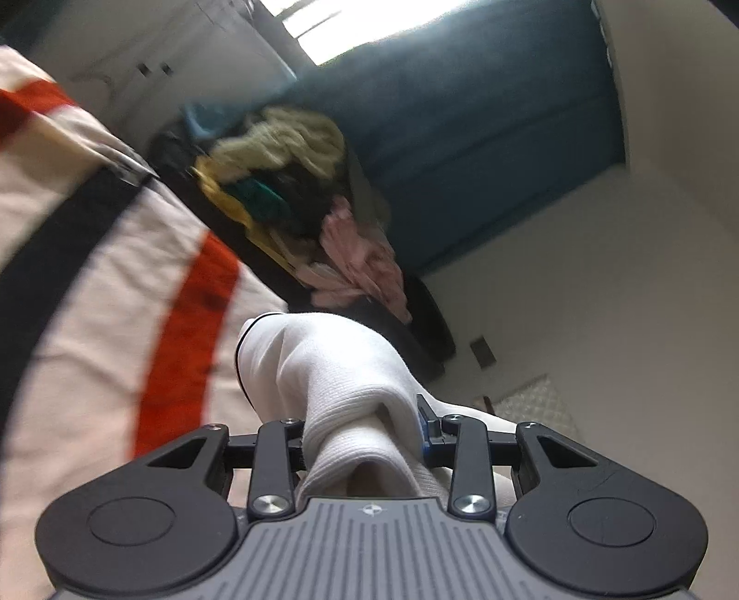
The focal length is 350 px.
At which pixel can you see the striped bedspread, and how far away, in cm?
(93,323), 26.5 cm

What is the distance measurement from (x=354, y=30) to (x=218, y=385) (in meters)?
1.626

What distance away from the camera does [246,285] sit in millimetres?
534

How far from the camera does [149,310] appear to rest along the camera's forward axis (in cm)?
34.6

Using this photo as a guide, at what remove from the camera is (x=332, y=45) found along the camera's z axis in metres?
1.205

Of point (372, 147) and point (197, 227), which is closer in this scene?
point (197, 227)

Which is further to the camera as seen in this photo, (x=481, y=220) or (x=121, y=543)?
(x=481, y=220)

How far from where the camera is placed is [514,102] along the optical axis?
1.412 metres

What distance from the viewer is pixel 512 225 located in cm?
200.3

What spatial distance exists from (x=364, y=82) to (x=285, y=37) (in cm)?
44.3

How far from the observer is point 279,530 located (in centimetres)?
5.2

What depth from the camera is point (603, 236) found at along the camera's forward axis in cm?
163.3

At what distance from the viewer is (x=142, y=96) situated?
97.0 cm

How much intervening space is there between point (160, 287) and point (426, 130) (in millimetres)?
1497

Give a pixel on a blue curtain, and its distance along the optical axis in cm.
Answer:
[485,129], 151.3 cm

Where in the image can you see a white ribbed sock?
[324,369]

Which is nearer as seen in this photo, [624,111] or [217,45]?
[217,45]

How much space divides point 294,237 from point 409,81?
89.6 centimetres

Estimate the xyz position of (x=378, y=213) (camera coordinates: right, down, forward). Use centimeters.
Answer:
(1.9, -48.8, 151.6)

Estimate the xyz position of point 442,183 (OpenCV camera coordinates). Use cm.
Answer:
(36.1, -72.8, 171.3)
